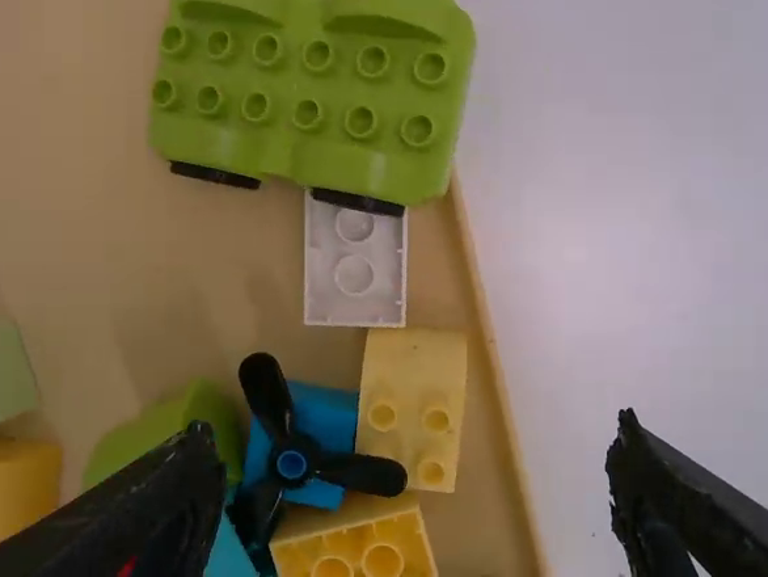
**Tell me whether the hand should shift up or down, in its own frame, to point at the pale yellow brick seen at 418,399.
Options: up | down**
down

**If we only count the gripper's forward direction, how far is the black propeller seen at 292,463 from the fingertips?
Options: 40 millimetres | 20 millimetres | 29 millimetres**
40 millimetres

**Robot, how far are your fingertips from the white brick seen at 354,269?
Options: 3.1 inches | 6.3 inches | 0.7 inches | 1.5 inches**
3.1 inches

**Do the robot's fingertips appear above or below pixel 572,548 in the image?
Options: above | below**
above

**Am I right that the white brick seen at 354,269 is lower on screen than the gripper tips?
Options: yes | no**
no

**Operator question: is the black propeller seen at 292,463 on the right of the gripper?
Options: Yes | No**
No

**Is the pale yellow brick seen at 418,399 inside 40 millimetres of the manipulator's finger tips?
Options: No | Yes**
No

